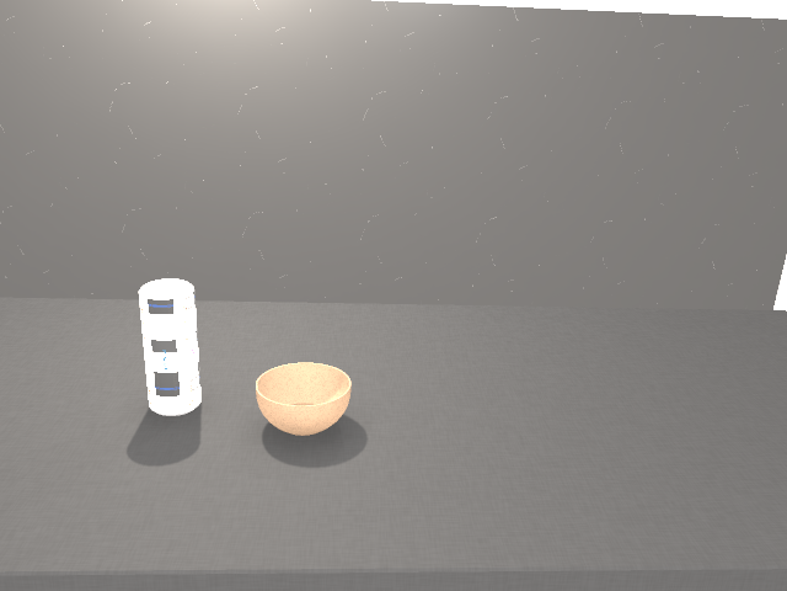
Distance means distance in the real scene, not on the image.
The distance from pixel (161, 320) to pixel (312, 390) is 17 cm.
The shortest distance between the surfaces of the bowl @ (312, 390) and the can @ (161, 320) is 7 cm.
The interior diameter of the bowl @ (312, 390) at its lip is 9 cm.
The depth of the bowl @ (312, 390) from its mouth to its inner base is 4 cm.
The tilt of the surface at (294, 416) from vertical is 8°.
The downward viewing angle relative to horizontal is 20°.
